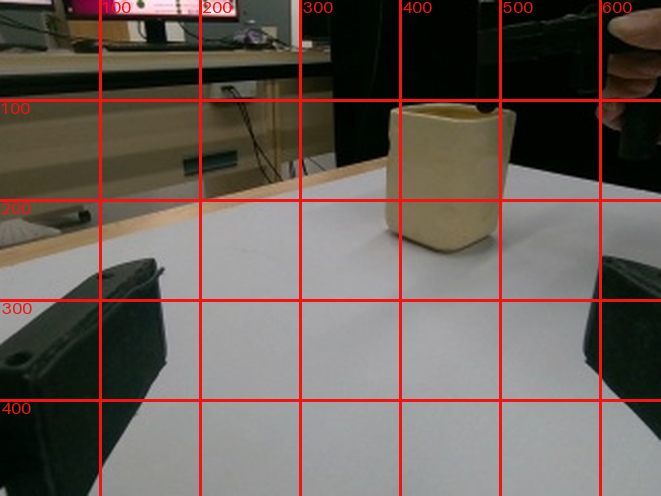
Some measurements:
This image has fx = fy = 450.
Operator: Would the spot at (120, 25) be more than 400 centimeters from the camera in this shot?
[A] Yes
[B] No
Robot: B
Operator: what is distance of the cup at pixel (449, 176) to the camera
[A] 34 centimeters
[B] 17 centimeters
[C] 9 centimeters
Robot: A
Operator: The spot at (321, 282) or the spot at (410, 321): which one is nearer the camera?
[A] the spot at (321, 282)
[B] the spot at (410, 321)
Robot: B
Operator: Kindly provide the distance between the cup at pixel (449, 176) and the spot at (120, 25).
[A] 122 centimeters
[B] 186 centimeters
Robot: B
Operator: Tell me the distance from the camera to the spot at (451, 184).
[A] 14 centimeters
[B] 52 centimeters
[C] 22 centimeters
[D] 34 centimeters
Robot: D
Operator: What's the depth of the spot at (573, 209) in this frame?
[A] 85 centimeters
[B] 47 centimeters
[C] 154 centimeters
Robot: B
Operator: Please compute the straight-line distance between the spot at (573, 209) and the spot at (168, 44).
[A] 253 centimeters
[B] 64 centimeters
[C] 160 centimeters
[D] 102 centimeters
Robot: C
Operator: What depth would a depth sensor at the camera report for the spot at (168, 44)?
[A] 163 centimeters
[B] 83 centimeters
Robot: A
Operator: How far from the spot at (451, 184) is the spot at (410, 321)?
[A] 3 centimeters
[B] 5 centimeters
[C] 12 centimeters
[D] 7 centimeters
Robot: C
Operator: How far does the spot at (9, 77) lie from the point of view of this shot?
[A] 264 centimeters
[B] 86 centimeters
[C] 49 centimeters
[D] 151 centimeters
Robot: B
